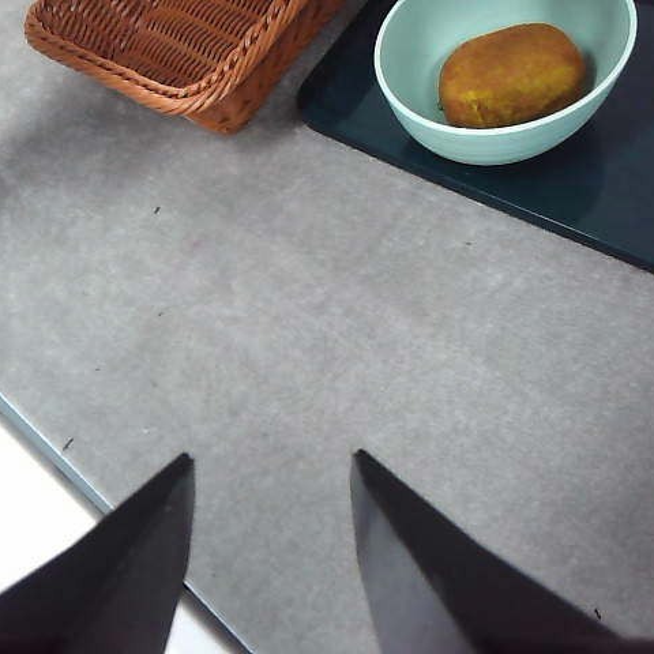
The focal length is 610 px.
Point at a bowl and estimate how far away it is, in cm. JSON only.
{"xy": [420, 33], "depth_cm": 34.3}
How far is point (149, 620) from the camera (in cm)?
9.2
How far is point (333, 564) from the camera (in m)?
0.286
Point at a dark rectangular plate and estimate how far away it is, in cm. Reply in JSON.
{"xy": [615, 190], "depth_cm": 31.0}
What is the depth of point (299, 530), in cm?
29.6
